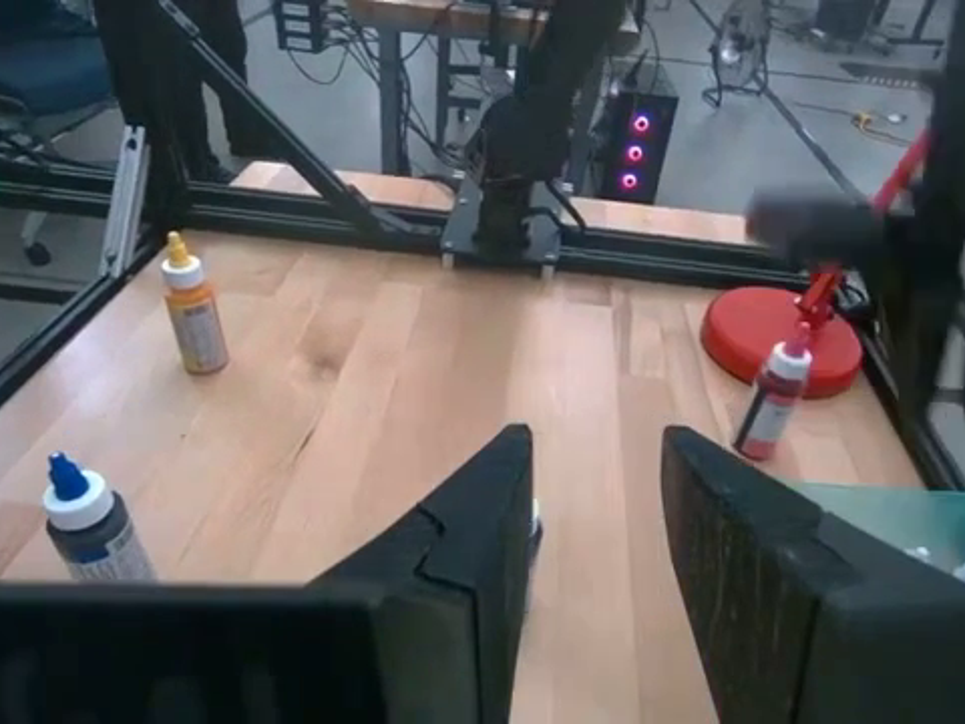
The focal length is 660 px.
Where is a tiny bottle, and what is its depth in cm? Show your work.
Position in the image: (191, 294)
Endpoints: (173, 231), (208, 372)
Size in pixels = sqrt((208 - 173)^2 + (372 - 231)^2) = 145 px
Real size: about 11.6 cm
Depth = focal length * real size / size in pixels = 660 * 11.6 / 145 = 52.8 cm
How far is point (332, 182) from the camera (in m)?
0.678
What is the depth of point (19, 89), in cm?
198.3
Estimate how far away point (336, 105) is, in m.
2.798
